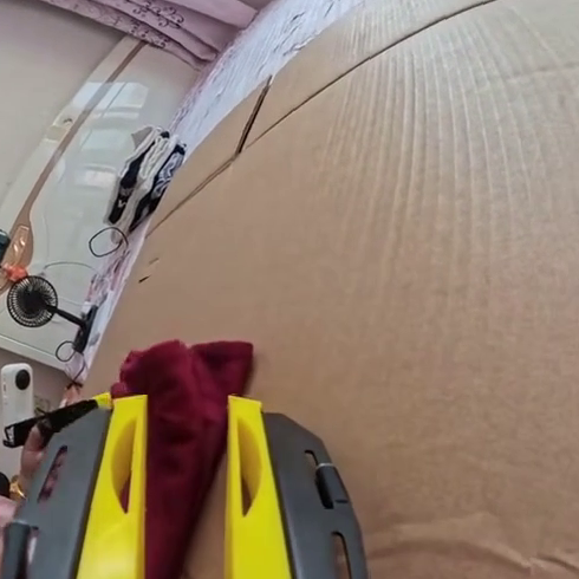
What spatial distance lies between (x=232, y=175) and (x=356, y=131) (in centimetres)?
33.3

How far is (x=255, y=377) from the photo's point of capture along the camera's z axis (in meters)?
0.276

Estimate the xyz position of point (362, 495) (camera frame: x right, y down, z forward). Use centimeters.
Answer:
(4.5, 10.4, 15.6)

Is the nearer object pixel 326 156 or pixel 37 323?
pixel 326 156

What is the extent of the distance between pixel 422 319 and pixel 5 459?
2.156 metres

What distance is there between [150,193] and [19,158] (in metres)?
1.186

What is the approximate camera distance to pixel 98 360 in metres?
0.866

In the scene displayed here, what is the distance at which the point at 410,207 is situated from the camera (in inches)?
9.91

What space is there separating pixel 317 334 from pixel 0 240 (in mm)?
1952

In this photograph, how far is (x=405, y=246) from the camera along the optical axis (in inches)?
9.29

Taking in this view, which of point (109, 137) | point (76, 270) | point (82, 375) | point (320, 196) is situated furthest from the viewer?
point (109, 137)

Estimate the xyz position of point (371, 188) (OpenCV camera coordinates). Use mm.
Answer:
(73, -89, 298)

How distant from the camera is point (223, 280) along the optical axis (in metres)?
0.430

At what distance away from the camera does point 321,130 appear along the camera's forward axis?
0.434 m

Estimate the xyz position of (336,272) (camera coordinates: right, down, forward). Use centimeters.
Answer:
(3.7, -1.4, 27.6)

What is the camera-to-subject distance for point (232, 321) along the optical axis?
1.181 ft

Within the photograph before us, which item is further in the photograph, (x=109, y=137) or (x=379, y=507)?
(x=109, y=137)

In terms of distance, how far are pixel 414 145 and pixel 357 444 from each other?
9.63 inches

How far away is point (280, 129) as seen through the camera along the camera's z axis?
0.561m

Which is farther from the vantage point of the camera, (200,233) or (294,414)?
(200,233)

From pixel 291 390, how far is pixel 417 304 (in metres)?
0.107

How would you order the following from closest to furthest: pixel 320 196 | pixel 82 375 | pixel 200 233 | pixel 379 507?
pixel 379 507 → pixel 320 196 → pixel 200 233 → pixel 82 375

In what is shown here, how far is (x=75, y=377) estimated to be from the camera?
118.5 centimetres
